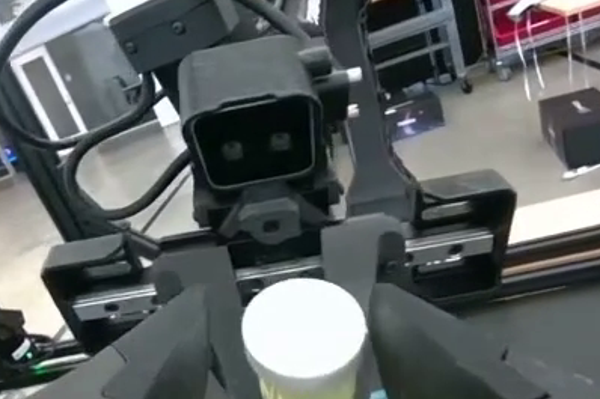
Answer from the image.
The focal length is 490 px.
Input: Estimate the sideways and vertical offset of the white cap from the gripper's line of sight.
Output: 3 millimetres right, 2 millimetres down.
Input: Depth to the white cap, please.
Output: ~104 millimetres.
